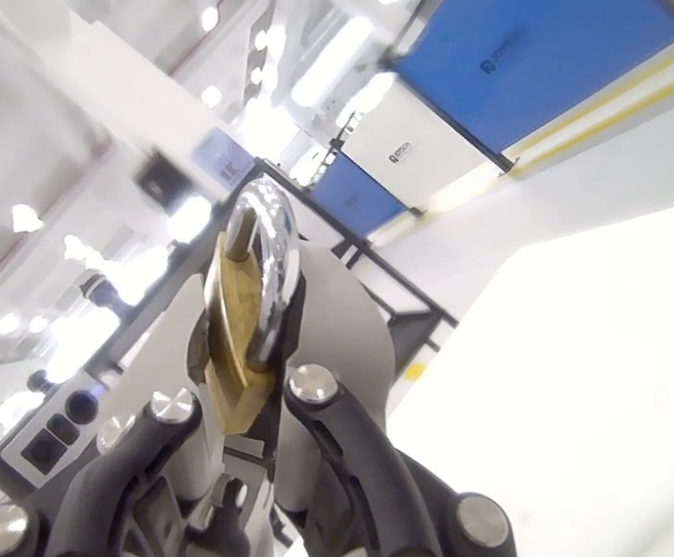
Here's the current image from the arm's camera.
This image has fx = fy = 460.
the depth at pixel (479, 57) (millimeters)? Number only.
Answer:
2749
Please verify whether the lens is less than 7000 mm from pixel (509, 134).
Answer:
Yes
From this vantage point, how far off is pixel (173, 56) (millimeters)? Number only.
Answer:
5424
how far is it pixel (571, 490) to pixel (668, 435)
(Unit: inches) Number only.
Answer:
2.9
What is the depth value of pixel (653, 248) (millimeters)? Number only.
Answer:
461
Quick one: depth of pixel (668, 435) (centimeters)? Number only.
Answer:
31.7
